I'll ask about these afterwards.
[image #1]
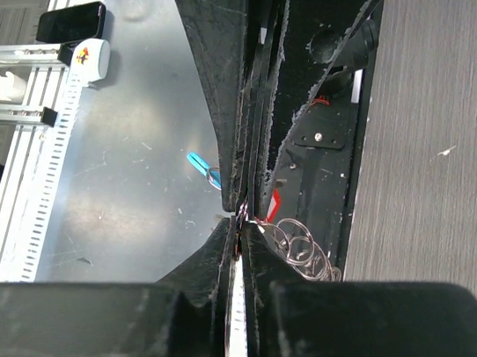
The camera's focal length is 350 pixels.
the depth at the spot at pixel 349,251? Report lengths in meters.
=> approximately 0.433 m
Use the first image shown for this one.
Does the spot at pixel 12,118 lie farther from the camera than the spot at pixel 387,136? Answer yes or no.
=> yes
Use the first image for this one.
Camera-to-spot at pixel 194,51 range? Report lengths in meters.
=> approximately 0.094 m
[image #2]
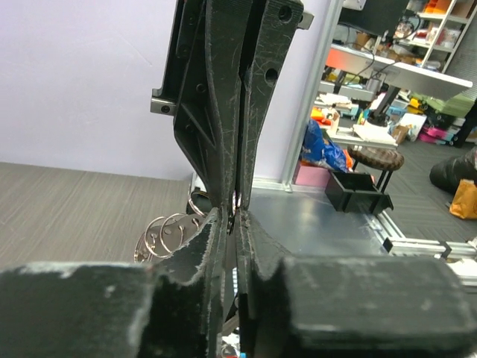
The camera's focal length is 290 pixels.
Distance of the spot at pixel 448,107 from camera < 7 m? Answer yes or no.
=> yes
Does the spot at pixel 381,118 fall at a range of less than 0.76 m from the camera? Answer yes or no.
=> no
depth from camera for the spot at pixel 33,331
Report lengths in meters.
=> approximately 0.030 m
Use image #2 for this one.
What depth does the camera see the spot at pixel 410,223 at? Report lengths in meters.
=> approximately 2.369 m
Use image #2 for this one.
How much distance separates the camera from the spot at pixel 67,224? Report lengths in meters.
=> approximately 0.640 m
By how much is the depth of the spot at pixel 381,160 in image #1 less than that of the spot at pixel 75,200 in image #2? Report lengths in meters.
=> 0.274 m
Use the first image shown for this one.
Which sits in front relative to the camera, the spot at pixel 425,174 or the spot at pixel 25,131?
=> the spot at pixel 425,174
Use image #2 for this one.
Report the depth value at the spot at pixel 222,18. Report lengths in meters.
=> approximately 0.144 m
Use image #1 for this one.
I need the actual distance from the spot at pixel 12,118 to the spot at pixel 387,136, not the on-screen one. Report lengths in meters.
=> approximately 0.607 m
